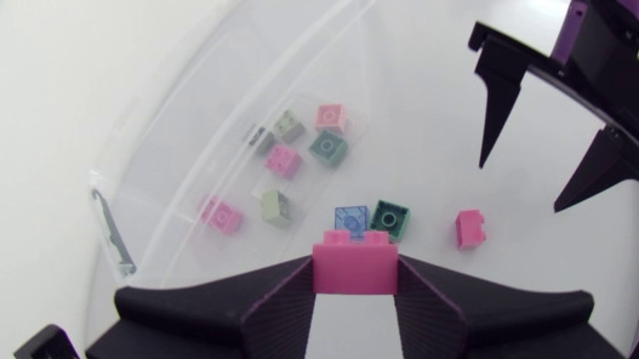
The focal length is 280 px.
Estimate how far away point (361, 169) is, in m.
0.306
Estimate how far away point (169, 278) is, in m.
0.132
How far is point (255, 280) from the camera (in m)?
0.066
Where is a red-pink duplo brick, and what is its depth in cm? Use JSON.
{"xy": [355, 260], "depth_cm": 10.0}
